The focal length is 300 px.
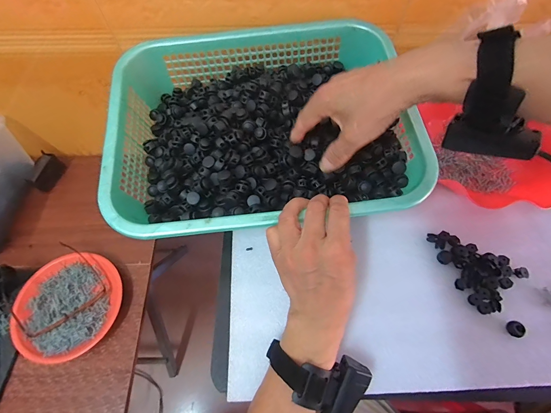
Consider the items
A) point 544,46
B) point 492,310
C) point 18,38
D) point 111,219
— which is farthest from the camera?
point 18,38

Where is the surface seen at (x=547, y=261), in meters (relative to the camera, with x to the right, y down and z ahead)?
(0.354, 0.072, 0.385)

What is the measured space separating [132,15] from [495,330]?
0.654 metres

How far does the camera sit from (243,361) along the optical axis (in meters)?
0.340

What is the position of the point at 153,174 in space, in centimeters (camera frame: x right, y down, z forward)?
(-17.1, -4.5, 41.8)

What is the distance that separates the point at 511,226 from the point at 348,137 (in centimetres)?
29.9

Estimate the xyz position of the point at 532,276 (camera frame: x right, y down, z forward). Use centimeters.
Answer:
(32.7, 8.9, 37.6)

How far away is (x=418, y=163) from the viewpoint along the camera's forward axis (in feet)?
1.171

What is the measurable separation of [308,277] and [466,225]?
0.855 ft

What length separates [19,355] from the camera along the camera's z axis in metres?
0.532

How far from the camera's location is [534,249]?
39.4 cm

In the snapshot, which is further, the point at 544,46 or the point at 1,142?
the point at 1,142

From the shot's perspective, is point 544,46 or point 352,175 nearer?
point 544,46

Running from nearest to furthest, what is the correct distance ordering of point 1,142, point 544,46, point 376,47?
point 544,46 → point 376,47 → point 1,142

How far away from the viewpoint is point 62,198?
702 mm

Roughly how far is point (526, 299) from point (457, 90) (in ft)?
0.985

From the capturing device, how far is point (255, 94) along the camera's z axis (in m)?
0.413

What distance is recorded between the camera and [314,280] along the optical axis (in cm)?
28.2

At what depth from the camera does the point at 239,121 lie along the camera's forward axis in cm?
39.4

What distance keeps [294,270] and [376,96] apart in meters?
0.177

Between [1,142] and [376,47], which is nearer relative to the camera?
[376,47]

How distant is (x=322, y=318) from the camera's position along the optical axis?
0.289 metres

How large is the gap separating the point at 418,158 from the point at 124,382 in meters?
0.593
